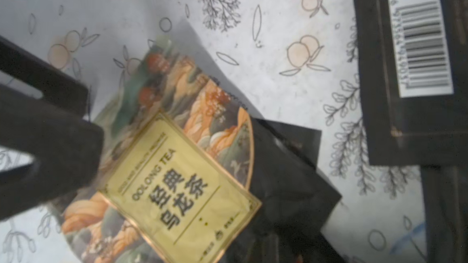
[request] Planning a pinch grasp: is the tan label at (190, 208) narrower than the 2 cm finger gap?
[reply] No
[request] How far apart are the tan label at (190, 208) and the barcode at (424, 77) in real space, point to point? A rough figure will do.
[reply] It's about 9 cm.
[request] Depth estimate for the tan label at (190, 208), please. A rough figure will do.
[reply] Approximately 10 cm.
